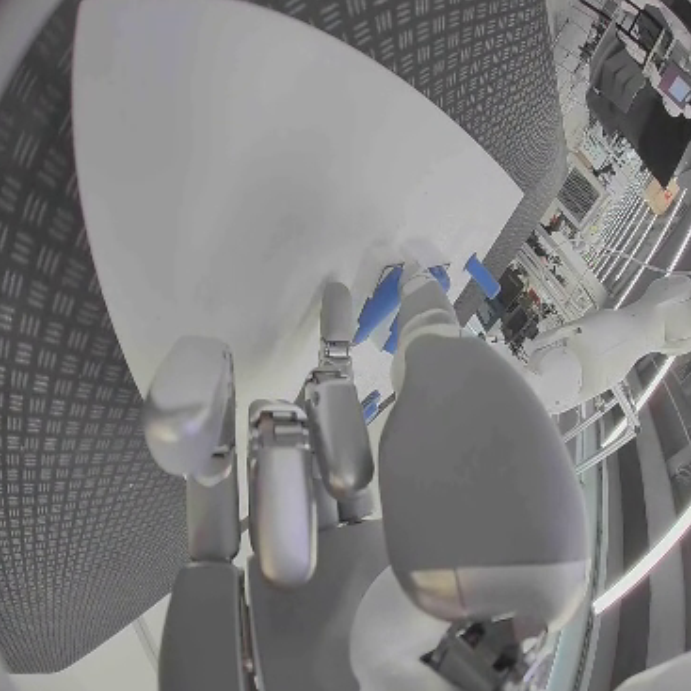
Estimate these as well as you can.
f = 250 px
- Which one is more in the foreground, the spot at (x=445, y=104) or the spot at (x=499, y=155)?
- The spot at (x=445, y=104)
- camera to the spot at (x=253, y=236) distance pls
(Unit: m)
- 0.080 m
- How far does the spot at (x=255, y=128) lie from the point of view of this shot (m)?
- 0.058 m
